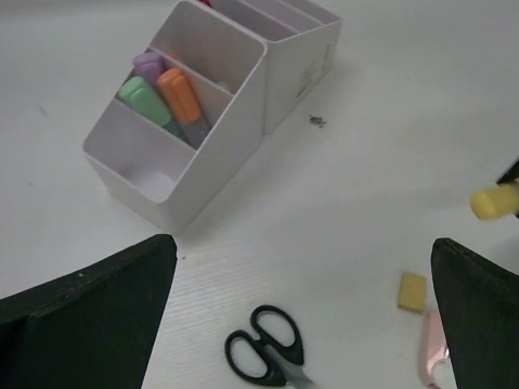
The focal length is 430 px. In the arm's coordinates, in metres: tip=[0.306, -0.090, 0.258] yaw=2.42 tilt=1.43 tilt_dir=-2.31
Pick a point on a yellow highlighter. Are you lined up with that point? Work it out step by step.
Yellow highlighter: at (495, 203)
Spot straight below the gripper: (275, 362)
Gap right in the picture ≈ 0.144 m
Gap up in the picture ≈ 0.088 m
Picture right, in the arm's axes = (cos(yaw), sin(yaw)) = (cos(2.42), sin(2.42)) = (-0.751, 0.661)
Picture up, in the arm's axes = (-sin(yaw), cos(yaw)) = (-0.661, -0.751)
Move = gap right × picture right + gap up × picture up = 0.144 × (-0.751, 0.661) + 0.088 × (-0.661, -0.751) = (-0.166, 0.029) m
New position = tip + move = (0.306, -0.090) + (-0.166, 0.029) = (0.140, -0.061) m
Length of the move = √((-0.166)² + 0.029²) = 0.169 m
Lined up (within 0.02 m)? 0.169 ≥ 0.02, so no
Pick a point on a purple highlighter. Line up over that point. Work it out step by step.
Purple highlighter: at (148, 65)
Spot straight below the gripper: (275, 362)
Gap right in the picture ≈ -0.122 m
Gap up in the picture ≈ 0.211 m
Picture right, in the arm's axes = (cos(yaw), sin(yaw)) = (cos(2.42), sin(2.42)) = (-0.751, 0.661)
Picture up, in the arm's axes = (-sin(yaw), cos(yaw)) = (-0.661, -0.751)
Move = gap right × picture right + gap up × picture up = -0.122 × (-0.751, 0.661) + 0.211 × (-0.661, -0.751) = (-0.048, -0.239) m
New position = tip + move = (0.306, -0.090) + (-0.048, -0.239) = (0.258, -0.329) m
Length of the move = √((-0.048)² + (-0.239)²) = 0.244 m
Already lined up (within 0.02 m)? 0.244 ≥ 0.02, so no
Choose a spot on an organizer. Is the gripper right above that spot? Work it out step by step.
Organizer: at (251, 51)
Spot straight below the gripper: (275, 362)
Gap right in the picture ≈ -0.038 m
Gap up in the picture ≈ 0.230 m
Picture right, in the arm's axes = (cos(yaw), sin(yaw)) = (cos(2.42), sin(2.42)) = (-0.751, 0.661)
Picture up, in the arm's axes = (-sin(yaw), cos(yaw)) = (-0.661, -0.751)
Move = gap right × picture right + gap up × picture up = -0.038 × (-0.751, 0.661) + 0.230 × (-0.661, -0.751) = (-0.123, -0.198) m
New position = tip + move = (0.306, -0.090) + (-0.123, -0.198) = (0.183, -0.288) m
Length of the move = √((-0.123)² + (-0.198)²) = 0.233 m
Lined up (within 0.02 m)? 0.233 ≥ 0.02, so no
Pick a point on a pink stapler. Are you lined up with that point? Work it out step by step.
Pink stapler: at (437, 376)
Spot straight below the gripper: (275, 362)
Gap right in the picture ≈ 0.131 m
Gap up in the picture ≈ -0.010 m
Picture right, in the arm's axes = (cos(yaw), sin(yaw)) = (cos(2.42), sin(2.42)) = (-0.751, 0.661)
Picture up, in the arm's axes = (-sin(yaw), cos(yaw)) = (-0.661, -0.751)
Move = gap right × picture right + gap up × picture up = 0.131 × (-0.751, 0.661) + (-0.010) × (-0.661, -0.751) = (-0.092, 0.094) m
New position = tip + move = (0.306, -0.090) + (-0.092, 0.094) = (0.214, 0.004) m
Length of the move = √((-0.092)² + 0.094²) = 0.132 m
Lined up (within 0.02 m)? 0.132 ≥ 0.02, so no
